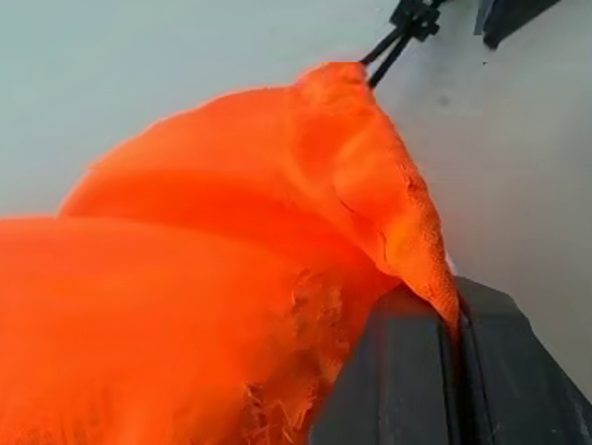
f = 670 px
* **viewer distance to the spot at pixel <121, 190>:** 14.7 cm
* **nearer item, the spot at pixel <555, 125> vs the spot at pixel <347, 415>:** the spot at pixel <347, 415>
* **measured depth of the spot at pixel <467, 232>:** 14.0 cm
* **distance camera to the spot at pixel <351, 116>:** 11.8 cm
